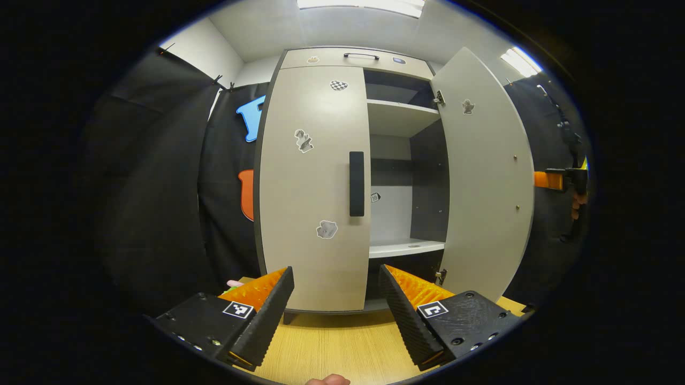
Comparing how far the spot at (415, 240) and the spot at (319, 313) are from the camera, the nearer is the spot at (319, 313).
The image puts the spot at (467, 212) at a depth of 32.4 centimetres.
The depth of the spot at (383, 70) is 36.1 centimetres.
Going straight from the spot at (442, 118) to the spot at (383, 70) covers 23.2 centimetres.
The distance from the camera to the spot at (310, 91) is 34.1 centimetres.
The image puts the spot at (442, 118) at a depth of 37.3 centimetres.
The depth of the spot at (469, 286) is 26.6 centimetres.
